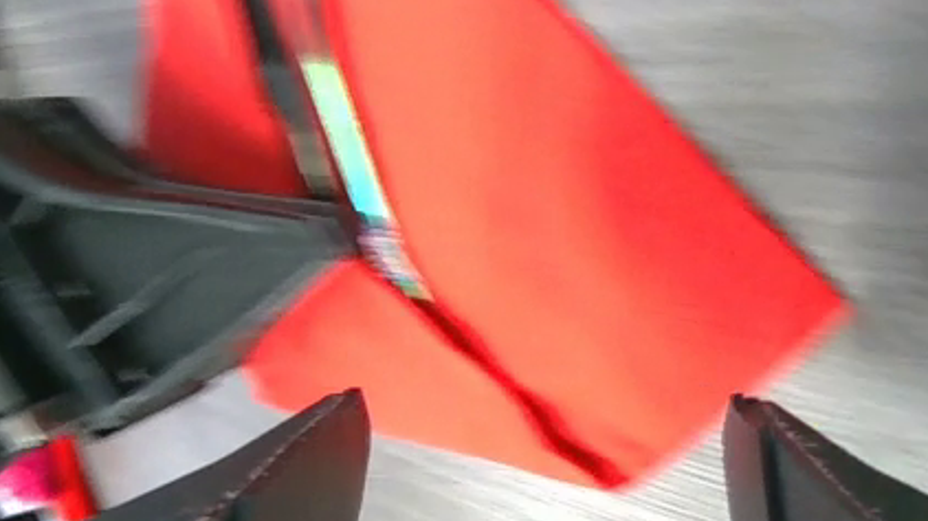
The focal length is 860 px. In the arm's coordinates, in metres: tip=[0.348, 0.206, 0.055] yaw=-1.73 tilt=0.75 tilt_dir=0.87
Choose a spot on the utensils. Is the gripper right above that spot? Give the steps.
Utensils: at (306, 56)
Where the gripper would land: (681, 322)
Error right in the picture ≈ -0.112 m
Error up in the picture ≈ 0.039 m
Picture right, in the arm's axes = (cos(yaw), sin(yaw)) = (cos(-1.73), sin(-1.73)) = (-0.159, -0.987)
Picture up, in the arm's axes = (-sin(yaw), cos(yaw)) = (0.987, -0.159)
Move = error right · picture right + error up · picture up = -0.112 · (-0.159, -0.987) + 0.039 · (0.987, -0.159) = (0.056, 0.104) m
Target = tip + move = (0.348, 0.206) + (0.056, 0.104) = (0.404, 0.310) m
Length of the move = √(0.056² + 0.104²) = 0.118 m
Lined up (within 0.02 m)? 0.118 ≥ 0.02, so no
